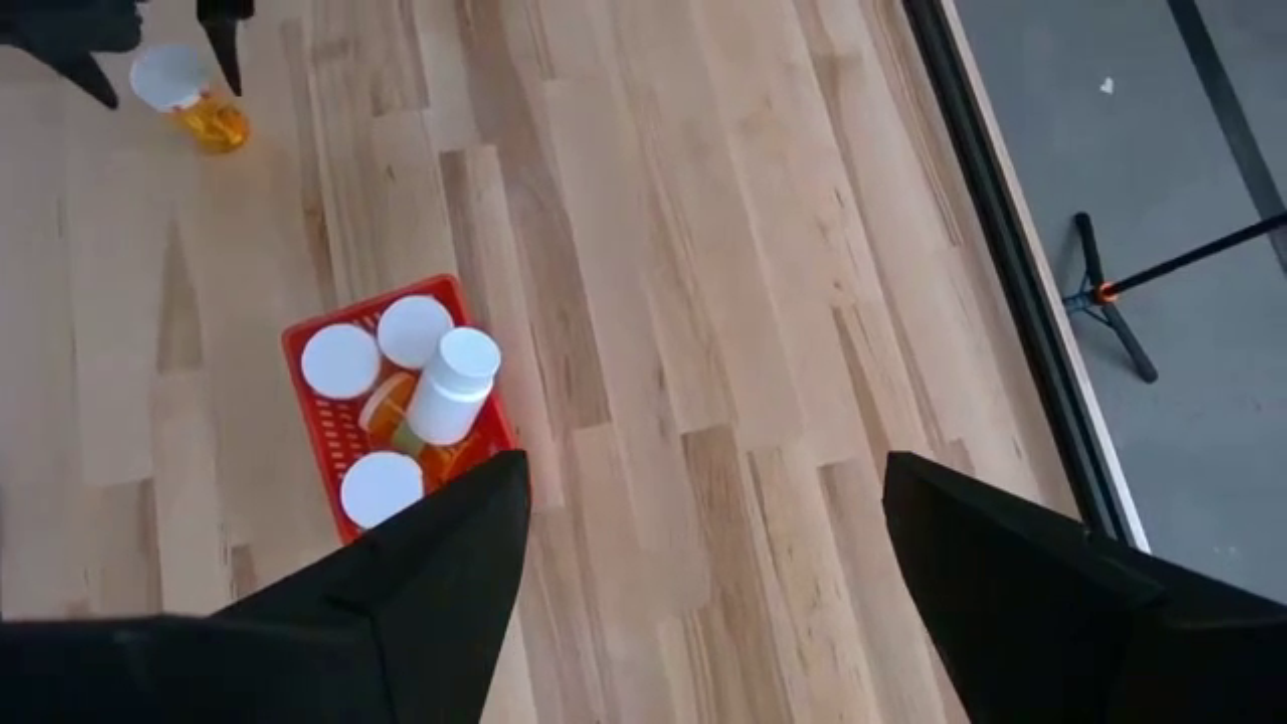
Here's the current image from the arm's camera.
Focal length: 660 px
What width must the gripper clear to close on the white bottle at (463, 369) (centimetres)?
3.8
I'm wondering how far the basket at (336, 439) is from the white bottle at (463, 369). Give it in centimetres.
10.6
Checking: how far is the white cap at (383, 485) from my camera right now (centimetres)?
37.6
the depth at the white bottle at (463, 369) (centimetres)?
36.7
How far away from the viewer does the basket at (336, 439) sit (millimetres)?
403
